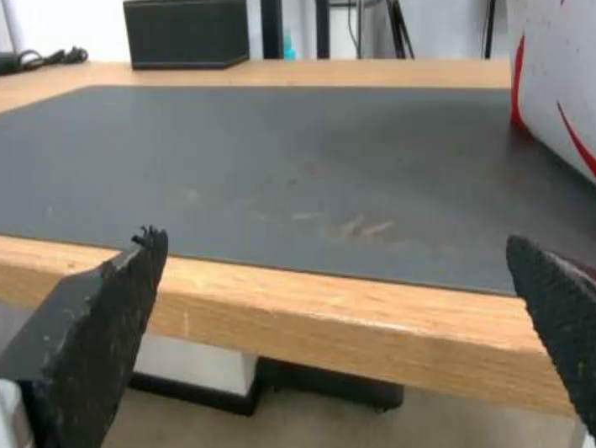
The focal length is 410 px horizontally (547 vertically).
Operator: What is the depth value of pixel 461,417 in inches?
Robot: roughly 46.9 in
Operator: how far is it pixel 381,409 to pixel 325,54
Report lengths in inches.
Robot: roughly 37.5 in
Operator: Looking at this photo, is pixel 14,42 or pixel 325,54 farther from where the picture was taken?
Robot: pixel 325,54
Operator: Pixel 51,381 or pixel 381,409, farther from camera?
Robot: pixel 381,409
